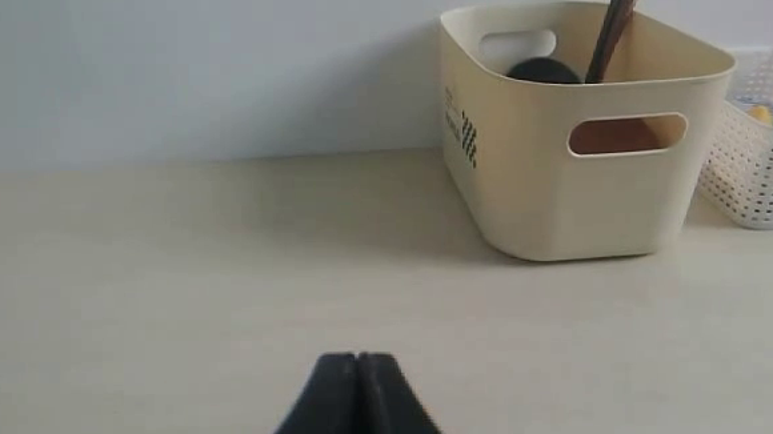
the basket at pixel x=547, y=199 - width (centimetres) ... 22.5
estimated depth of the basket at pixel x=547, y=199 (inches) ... 18.3
